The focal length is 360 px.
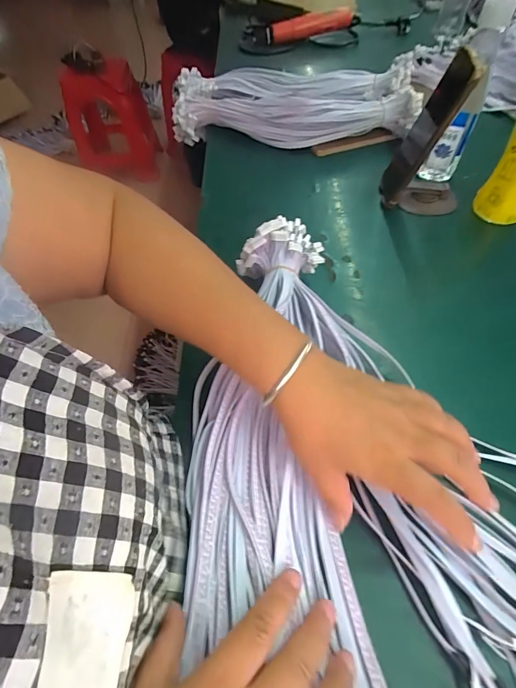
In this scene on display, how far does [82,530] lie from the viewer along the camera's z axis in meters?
0.148

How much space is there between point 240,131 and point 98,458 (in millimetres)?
627

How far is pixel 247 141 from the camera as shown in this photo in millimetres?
641

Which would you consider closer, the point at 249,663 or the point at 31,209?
the point at 249,663

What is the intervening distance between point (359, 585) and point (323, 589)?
3.0 cm

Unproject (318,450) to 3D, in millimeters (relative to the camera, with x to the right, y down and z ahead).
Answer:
(40, 70, 236)

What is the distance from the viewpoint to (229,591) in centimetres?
22.9

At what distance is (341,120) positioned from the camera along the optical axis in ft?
1.866

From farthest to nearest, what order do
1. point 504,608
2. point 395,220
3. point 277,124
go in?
point 277,124 > point 395,220 > point 504,608

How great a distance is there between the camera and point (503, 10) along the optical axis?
0.401 meters

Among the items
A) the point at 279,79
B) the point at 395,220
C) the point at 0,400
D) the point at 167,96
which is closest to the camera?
the point at 0,400

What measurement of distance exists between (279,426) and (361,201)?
37.5 cm

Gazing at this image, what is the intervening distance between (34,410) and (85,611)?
0.081 meters

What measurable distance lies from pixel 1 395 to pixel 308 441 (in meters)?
0.169

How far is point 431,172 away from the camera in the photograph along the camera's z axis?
1.715ft

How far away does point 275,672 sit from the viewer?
185 mm

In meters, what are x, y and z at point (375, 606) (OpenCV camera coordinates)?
(0.080, 0.179, 0.246)

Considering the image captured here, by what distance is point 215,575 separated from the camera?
236mm

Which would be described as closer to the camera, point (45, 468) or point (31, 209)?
point (45, 468)

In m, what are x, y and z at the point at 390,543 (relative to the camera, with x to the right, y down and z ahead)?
(0.094, 0.141, 0.255)

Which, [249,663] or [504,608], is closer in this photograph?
[249,663]

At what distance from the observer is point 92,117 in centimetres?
197.1

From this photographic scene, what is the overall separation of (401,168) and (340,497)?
1.579 ft
